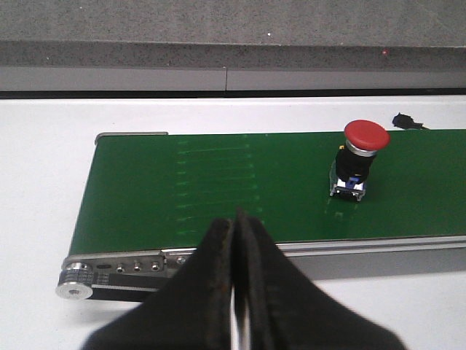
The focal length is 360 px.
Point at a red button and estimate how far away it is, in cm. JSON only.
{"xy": [365, 134], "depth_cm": 32.2}
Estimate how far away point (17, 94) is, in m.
0.552
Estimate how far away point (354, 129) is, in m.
0.325
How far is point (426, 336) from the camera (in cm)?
33.6
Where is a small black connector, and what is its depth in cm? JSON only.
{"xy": [402, 120], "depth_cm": 55.7}
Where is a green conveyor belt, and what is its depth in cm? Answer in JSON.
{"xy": [157, 189], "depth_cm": 35.4}
